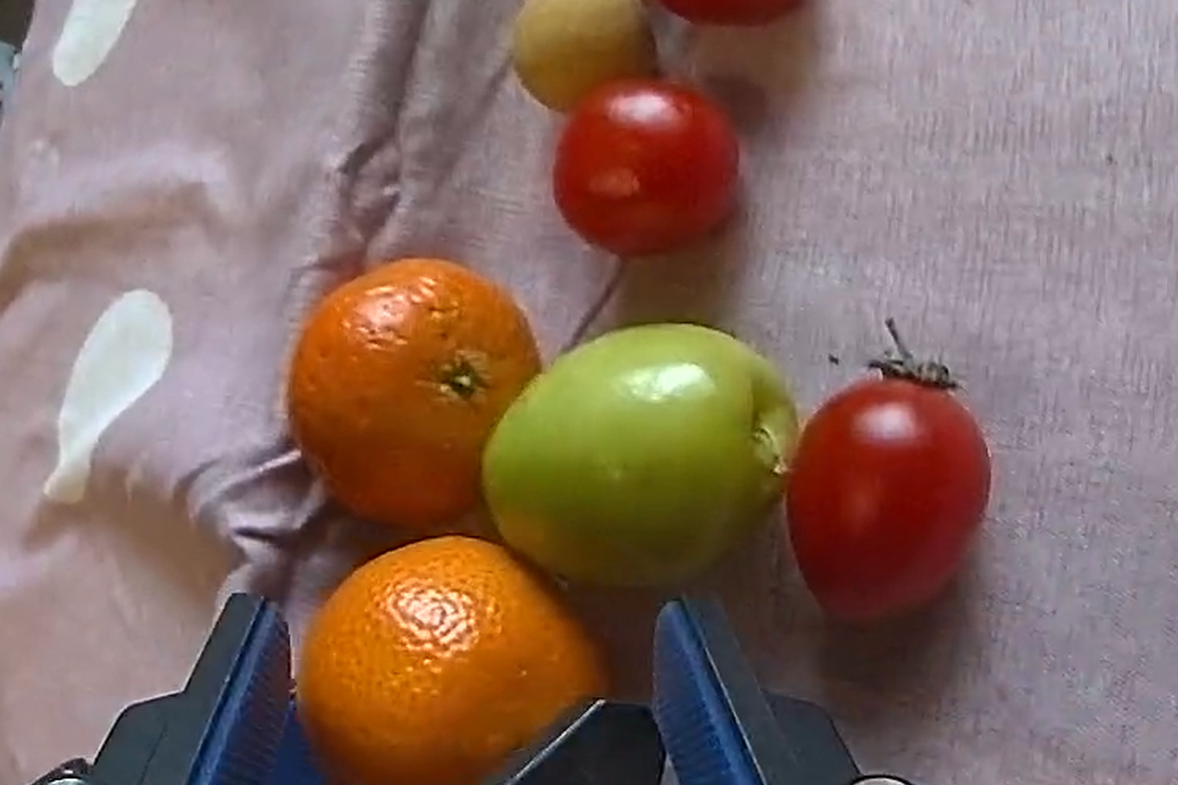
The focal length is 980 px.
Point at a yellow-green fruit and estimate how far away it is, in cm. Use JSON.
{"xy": [579, 24], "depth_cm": 16.0}
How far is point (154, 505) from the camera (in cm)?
21.0
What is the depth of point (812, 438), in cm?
11.3
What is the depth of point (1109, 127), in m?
0.112
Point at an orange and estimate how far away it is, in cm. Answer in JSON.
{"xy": [439, 654], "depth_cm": 12.2}
